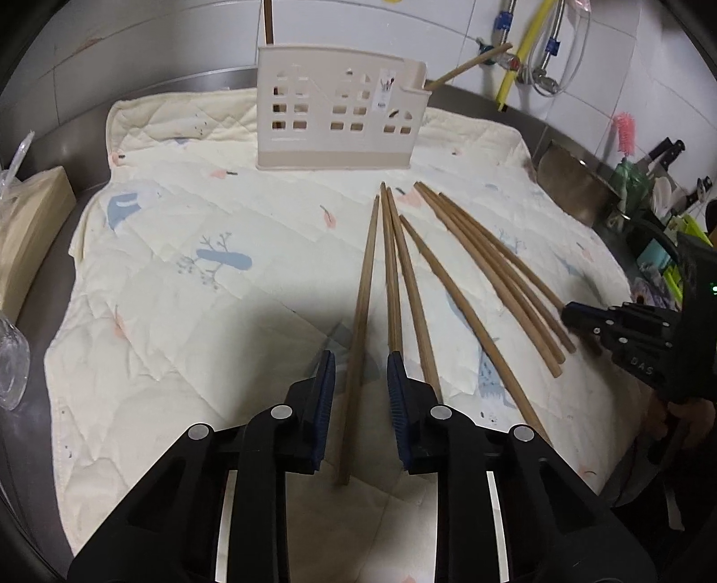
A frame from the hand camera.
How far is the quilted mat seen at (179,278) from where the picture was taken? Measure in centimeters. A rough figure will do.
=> 16 cm.
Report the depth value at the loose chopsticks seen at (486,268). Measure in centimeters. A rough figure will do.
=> 22 cm.
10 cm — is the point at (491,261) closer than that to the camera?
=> Nope.
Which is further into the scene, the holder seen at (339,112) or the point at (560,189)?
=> The point at (560,189).
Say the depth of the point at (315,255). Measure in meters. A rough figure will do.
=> 0.20 m.
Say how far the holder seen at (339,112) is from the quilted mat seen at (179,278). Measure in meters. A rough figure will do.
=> 0.22 m.
